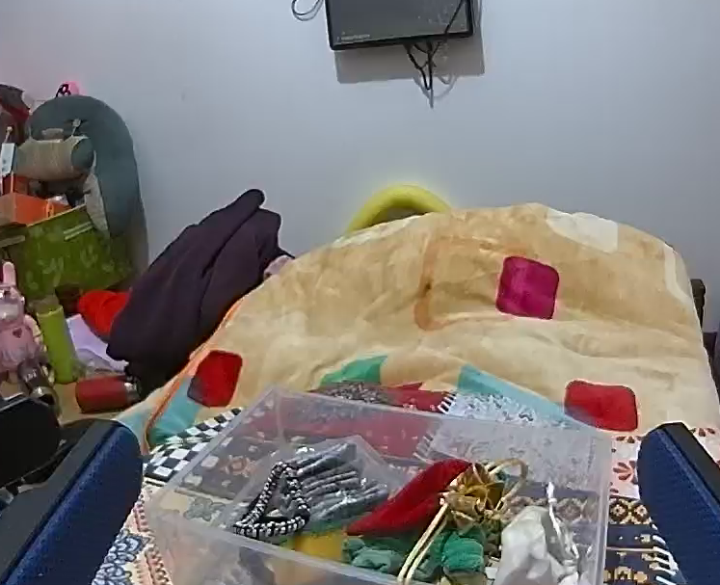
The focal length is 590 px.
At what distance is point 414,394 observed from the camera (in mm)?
609

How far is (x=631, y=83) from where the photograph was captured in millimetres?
1407

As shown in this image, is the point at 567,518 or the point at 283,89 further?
the point at 283,89

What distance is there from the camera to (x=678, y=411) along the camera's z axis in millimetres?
611

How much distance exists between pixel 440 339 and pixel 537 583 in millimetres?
506

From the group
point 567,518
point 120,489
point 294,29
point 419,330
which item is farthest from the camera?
point 294,29

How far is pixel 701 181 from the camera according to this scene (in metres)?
1.448

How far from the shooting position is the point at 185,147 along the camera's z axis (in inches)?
72.85

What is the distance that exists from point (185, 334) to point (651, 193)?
1.269 m

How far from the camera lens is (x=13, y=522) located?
75mm

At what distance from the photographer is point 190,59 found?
1728 millimetres

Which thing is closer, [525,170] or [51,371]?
[51,371]

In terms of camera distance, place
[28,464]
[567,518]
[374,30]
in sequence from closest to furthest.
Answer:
[28,464], [567,518], [374,30]

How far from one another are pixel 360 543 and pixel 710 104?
5.095ft

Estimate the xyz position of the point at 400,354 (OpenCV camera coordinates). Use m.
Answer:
(0.050, 0.077, 0.742)

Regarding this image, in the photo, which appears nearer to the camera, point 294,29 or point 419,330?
point 419,330

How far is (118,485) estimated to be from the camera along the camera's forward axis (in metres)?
0.096

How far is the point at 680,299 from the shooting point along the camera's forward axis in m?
0.805

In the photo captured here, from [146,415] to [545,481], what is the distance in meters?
0.573

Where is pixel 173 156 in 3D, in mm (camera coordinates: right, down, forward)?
(-622, -444, 1874)

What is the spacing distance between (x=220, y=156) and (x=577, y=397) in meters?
1.473

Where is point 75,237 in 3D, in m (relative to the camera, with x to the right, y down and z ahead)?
(-0.897, -0.165, 1.725)

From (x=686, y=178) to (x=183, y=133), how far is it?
1541mm
